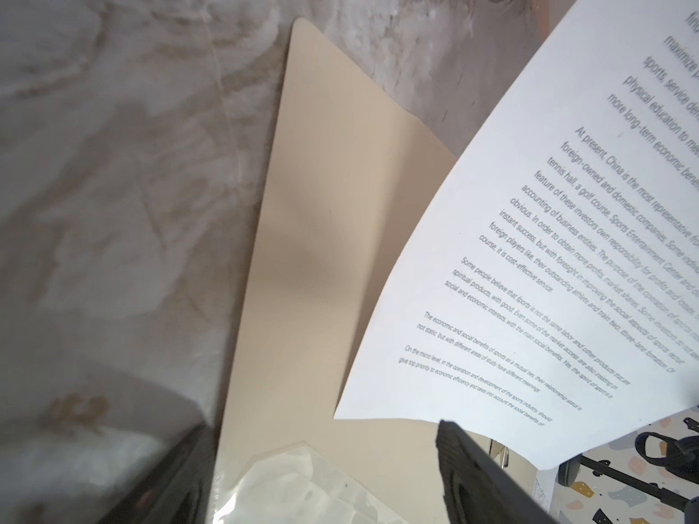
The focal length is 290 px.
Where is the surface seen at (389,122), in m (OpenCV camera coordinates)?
(0.017, -0.059, 0.138)

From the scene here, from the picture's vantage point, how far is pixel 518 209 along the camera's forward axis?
144 mm

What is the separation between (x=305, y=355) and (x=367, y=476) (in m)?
0.082

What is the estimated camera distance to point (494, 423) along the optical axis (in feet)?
0.702

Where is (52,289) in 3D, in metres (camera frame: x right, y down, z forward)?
(-0.069, 0.006, 0.062)

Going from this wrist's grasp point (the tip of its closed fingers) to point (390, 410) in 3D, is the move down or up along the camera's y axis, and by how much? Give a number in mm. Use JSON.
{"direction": "down", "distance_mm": 20}

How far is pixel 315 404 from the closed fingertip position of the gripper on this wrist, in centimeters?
3.1

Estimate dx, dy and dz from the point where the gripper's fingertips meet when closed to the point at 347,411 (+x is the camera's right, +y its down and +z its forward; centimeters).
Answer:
(0.8, 1.1, 4.4)

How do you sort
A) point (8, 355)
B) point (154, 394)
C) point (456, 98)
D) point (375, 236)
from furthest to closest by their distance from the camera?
point (456, 98)
point (375, 236)
point (154, 394)
point (8, 355)

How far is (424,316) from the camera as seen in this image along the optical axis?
15.7cm

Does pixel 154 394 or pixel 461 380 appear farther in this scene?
pixel 461 380

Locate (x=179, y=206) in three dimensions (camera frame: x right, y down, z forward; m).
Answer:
(-0.048, -0.015, 0.080)

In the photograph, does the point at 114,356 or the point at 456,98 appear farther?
the point at 456,98

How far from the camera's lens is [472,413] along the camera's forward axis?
20.1cm

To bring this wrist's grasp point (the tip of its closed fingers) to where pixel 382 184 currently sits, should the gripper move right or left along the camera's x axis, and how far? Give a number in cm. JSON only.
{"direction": "right", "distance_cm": 2.4}

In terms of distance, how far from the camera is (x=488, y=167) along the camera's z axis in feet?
0.446

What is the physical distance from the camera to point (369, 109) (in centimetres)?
13.0

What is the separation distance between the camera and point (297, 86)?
0.340 ft

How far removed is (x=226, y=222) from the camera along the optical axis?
0.294ft

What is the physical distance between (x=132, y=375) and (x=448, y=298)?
139 mm

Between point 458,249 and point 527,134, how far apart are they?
52 mm

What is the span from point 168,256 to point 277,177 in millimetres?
43

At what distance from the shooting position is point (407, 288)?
150 millimetres

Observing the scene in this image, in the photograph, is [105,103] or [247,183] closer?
[105,103]

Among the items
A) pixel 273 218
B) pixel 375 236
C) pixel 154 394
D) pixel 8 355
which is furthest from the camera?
pixel 375 236

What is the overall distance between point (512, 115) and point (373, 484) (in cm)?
17.8

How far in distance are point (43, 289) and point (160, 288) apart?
0.94 inches
